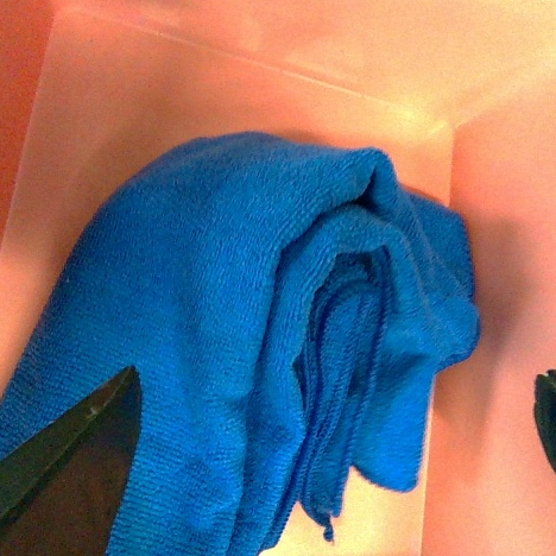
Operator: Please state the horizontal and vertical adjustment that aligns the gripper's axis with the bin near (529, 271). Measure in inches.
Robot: 3.7 inches right, 1.2 inches down
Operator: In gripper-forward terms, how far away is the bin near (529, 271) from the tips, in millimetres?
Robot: Approx. 103 millimetres
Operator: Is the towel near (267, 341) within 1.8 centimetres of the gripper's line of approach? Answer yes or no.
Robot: No
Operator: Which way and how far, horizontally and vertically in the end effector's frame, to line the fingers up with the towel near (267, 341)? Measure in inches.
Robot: 0.7 inches left, 1.4 inches down
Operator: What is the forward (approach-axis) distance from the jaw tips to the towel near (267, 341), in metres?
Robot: Approx. 0.059 metres
